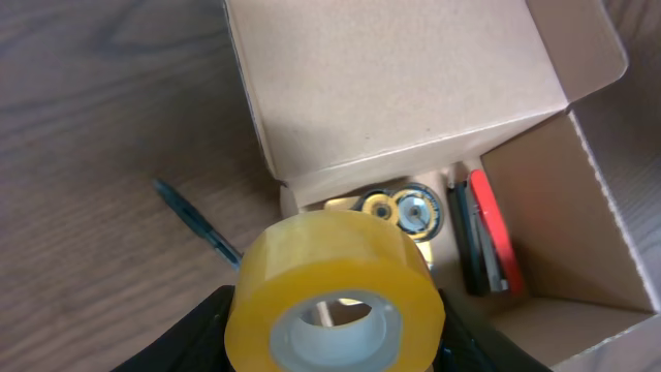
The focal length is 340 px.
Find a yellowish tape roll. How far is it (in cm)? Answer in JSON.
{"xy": [332, 254], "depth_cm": 7.0}
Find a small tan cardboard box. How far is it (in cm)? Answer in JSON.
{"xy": [400, 88], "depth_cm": 19.6}
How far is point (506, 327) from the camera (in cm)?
24.2
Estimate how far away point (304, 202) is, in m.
0.247
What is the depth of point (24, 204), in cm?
24.2
